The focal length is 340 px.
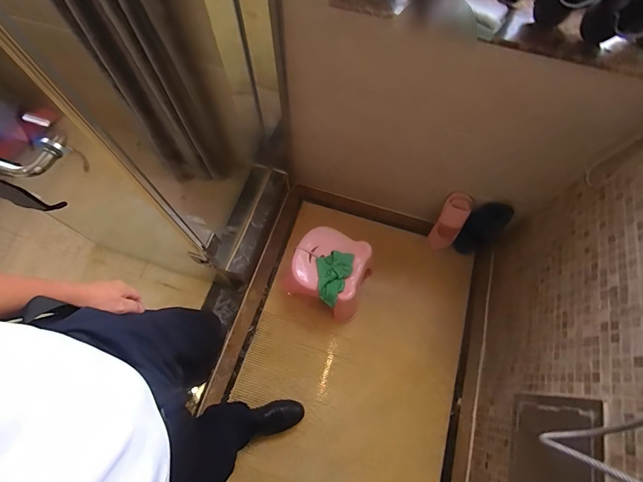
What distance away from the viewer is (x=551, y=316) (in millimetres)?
1011

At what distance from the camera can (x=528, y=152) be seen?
112.0 centimetres

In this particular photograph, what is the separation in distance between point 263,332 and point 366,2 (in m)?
1.115

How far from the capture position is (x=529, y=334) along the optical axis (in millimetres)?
1073

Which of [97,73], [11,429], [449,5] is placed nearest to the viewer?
[11,429]

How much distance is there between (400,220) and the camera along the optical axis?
5.039 ft

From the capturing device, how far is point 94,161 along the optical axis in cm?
146.8

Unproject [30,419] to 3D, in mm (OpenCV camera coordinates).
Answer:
(-202, 124, 238)

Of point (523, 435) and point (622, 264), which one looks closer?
point (622, 264)

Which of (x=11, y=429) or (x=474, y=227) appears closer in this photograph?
(x=11, y=429)

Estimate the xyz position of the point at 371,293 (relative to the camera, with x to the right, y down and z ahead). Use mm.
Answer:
(206, 215, 1421)

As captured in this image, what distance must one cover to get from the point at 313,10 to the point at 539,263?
1027 mm

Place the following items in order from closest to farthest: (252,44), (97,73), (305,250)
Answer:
(305,250)
(97,73)
(252,44)

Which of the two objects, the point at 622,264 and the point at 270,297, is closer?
the point at 622,264

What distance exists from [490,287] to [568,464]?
0.680 meters

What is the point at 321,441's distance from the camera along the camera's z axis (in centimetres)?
121.8

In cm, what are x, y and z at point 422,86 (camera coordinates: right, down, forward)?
(31.1, -47.4, 105.5)

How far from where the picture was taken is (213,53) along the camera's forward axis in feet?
3.535

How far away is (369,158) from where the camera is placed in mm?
1394

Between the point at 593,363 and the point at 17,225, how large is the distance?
7.314ft

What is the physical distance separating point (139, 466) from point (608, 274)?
1035 mm

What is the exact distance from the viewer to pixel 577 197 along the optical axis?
1062 mm

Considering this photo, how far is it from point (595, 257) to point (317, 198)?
3.345 feet
